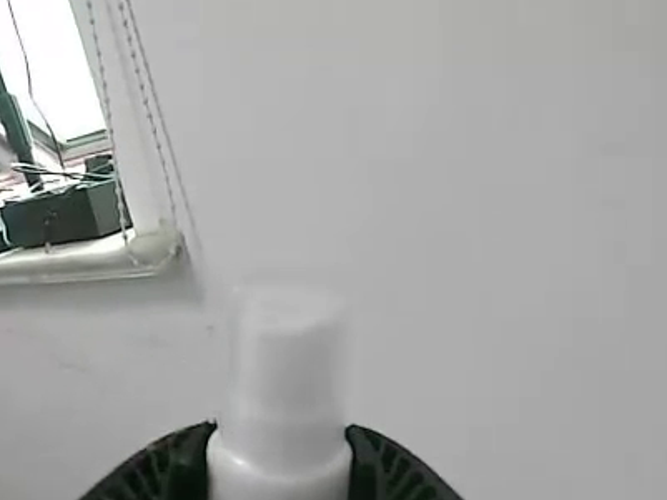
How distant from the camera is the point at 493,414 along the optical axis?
19.51 inches

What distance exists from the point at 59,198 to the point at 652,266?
22.42 inches

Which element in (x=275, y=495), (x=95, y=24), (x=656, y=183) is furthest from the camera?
(x=95, y=24)

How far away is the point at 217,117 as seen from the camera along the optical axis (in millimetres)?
564

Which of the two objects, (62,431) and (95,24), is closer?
(95,24)

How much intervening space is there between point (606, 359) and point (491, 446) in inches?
4.21

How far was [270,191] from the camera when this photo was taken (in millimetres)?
555

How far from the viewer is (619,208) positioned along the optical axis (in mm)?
410

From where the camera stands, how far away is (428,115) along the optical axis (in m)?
0.460

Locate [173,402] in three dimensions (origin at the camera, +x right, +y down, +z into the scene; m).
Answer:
(-0.152, 0.146, 0.704)

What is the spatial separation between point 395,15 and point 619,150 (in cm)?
15.0

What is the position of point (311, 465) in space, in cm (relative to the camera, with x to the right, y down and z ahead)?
(-0.3, 3.3, 11.4)

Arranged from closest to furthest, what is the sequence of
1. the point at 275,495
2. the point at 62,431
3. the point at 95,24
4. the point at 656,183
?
the point at 275,495 → the point at 656,183 → the point at 95,24 → the point at 62,431

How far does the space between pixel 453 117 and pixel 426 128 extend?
0.75 inches

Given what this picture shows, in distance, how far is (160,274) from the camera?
2.148 ft

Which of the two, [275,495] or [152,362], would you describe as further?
[152,362]

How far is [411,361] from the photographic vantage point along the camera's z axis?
0.523 m

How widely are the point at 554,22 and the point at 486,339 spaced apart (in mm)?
193

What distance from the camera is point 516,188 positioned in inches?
17.36

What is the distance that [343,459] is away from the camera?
4.63 inches

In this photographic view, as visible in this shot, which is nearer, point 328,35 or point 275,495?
point 275,495

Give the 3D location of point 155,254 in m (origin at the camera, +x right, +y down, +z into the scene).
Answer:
(-0.149, 0.004, 0.622)

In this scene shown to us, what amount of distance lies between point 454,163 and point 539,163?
0.052 meters
